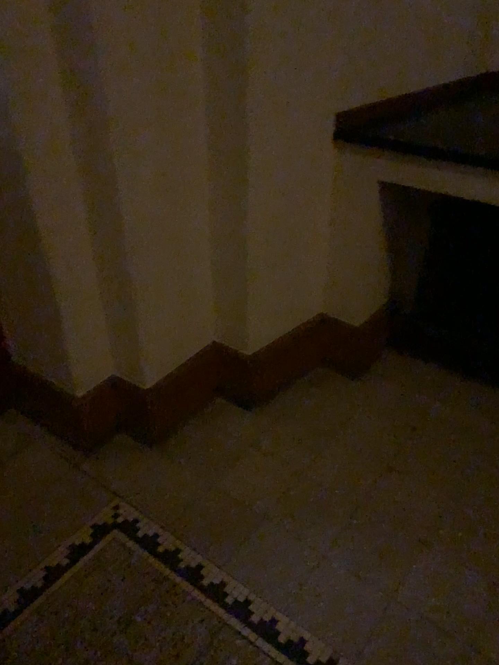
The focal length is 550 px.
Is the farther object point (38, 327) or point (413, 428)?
point (413, 428)

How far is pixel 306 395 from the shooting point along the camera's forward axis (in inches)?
81.1

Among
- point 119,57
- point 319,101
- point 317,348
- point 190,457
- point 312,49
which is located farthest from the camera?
point 317,348

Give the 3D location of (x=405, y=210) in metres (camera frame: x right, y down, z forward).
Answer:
(0.58, -0.42, 2.03)

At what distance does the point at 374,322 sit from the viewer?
2.11 meters

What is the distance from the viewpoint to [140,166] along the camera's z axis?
4.60ft

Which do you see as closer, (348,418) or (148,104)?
(148,104)

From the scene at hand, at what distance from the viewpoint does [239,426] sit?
1923mm

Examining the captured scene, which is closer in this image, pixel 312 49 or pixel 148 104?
pixel 148 104

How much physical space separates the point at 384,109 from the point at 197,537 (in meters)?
1.49

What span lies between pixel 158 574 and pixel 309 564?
1.32ft

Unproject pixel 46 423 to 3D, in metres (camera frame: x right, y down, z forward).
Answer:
(-0.70, 0.34, 1.92)

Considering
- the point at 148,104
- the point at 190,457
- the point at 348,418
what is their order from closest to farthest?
1. the point at 148,104
2. the point at 190,457
3. the point at 348,418

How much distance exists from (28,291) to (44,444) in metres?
0.52

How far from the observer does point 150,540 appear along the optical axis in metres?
1.54

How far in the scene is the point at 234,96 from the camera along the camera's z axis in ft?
4.79

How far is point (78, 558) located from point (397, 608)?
0.85 m

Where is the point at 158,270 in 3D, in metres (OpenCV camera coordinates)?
(-0.27, -0.16, 1.62)

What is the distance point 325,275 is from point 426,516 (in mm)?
894

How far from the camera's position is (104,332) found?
5.55 feet

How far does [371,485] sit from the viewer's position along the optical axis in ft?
5.58

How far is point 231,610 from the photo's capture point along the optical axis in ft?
4.51

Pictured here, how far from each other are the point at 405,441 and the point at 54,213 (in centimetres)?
131
